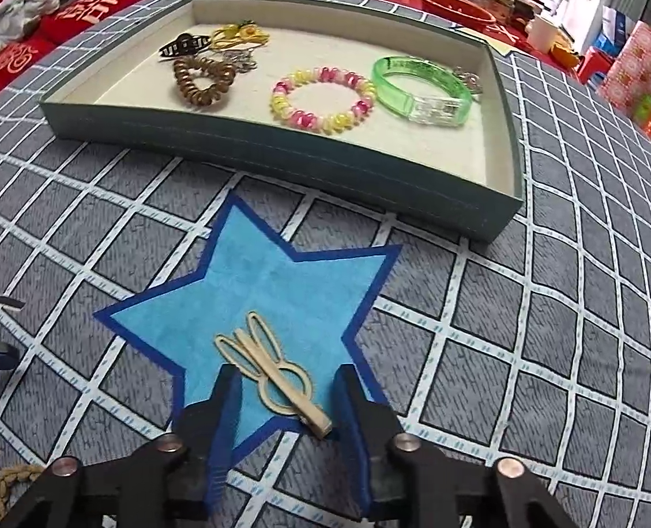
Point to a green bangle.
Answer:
(421, 87)

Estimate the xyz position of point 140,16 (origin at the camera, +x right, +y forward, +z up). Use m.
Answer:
(-0.220, 0.323, 0.322)

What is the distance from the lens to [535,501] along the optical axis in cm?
5.4

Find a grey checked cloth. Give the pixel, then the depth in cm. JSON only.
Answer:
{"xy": [526, 355], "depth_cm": 13.9}

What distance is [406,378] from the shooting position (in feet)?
0.425

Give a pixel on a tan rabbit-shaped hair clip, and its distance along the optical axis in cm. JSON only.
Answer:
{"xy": [274, 377], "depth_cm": 12.2}

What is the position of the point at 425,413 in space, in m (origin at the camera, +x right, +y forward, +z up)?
(0.039, 0.123, -0.056)

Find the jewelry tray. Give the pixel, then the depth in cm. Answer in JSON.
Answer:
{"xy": [295, 154], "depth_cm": 15.5}

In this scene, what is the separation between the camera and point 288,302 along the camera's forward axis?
14.1 centimetres

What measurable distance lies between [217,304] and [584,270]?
20.1 cm

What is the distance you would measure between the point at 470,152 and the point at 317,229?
119mm

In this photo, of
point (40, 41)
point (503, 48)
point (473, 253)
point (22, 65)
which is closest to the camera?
point (473, 253)

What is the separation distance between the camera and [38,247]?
14.1 cm

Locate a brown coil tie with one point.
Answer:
(203, 79)

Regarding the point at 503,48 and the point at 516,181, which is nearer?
the point at 516,181

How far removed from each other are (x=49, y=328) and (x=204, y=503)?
0.119 meters

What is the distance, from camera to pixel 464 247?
6.47 inches

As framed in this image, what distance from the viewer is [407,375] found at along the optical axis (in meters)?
0.130

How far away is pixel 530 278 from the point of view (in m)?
0.162

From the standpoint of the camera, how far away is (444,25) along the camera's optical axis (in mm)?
356

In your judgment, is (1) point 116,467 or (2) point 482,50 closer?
(1) point 116,467

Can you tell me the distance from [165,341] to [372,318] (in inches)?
3.28

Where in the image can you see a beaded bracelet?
(324, 99)
